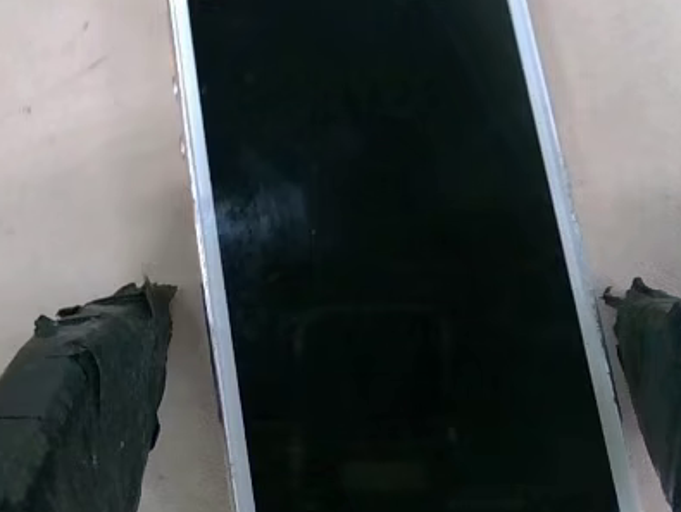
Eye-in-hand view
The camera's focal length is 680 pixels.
Give a pixel on a smartphone, and its distance along the optical axis in cm.
=> column 387, row 262, 9.4 cm
How far back from the lens is the spot at column 33, row 457? In cm, please. Reply in plain English.
=> Somewhere near 6.0 cm.
Can you estimate how far the spot at column 69, row 24 is from the spot at column 566, row 257? In cm, please. Reply in plain English.
=> Estimated: 9.1 cm.
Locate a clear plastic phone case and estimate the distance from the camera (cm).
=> I can't spot any clear plastic phone case.
